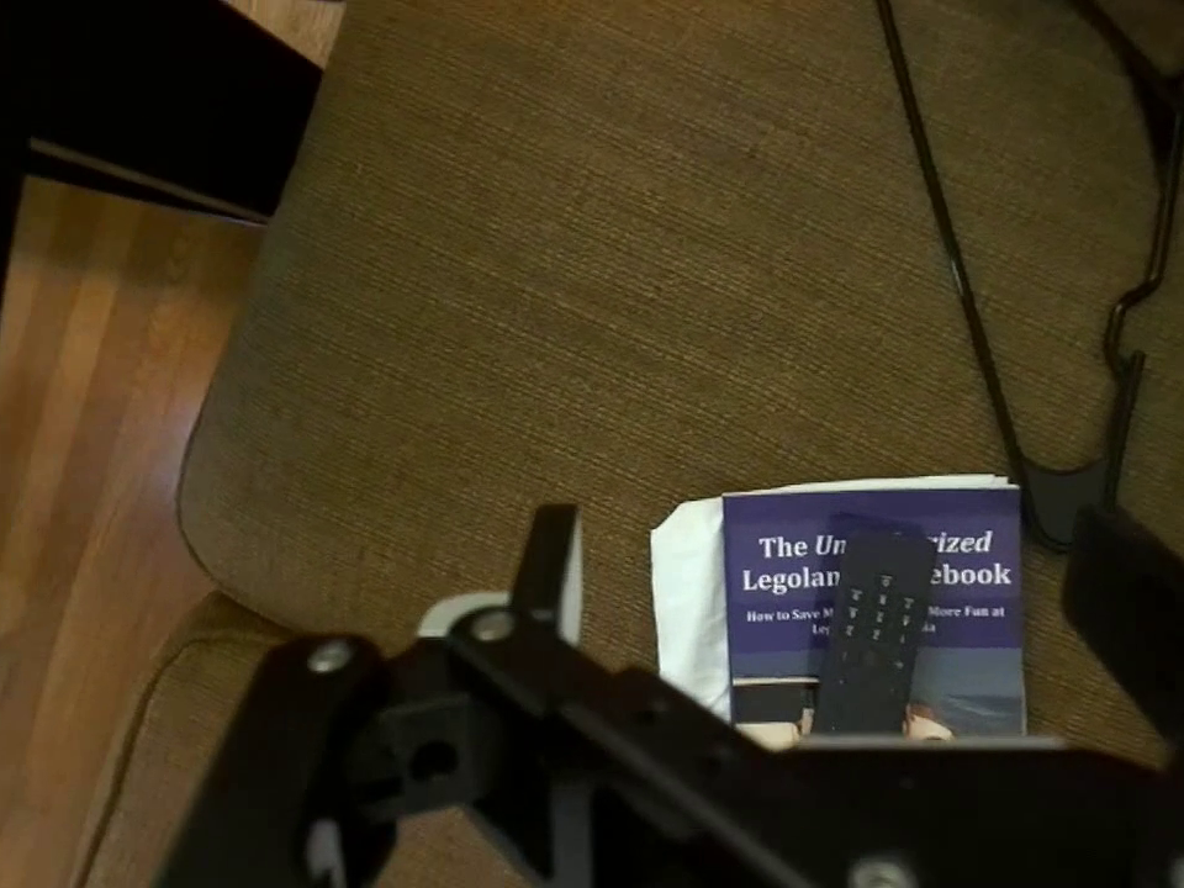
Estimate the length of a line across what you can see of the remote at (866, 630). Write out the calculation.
Real span ≈ 4.6 cm
Opposite edges: (830, 624), (921, 640)
Span in pixels = √((921 − 830)² + (640 − 624)²) = 92 px
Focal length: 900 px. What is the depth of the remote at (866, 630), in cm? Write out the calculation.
Depth = focal length × real span / span in pixels = 900 × 4.6 / 92 = 45.0 cm
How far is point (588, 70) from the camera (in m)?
0.50
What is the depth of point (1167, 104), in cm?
47.2
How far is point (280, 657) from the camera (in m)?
0.11
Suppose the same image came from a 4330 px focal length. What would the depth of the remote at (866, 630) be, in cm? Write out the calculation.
Depth = focal length × real span / span in pixels = 4330 × 4.6 / 92 = 216.5 cm
